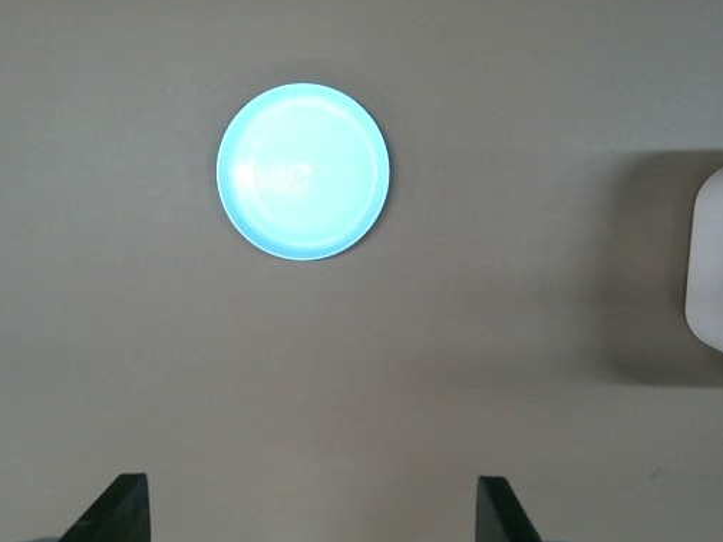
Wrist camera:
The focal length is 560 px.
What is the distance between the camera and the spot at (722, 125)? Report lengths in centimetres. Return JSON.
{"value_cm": 60.0}
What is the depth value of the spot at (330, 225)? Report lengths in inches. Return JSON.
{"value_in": 24.1}
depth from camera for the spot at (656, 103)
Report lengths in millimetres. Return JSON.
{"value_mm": 599}
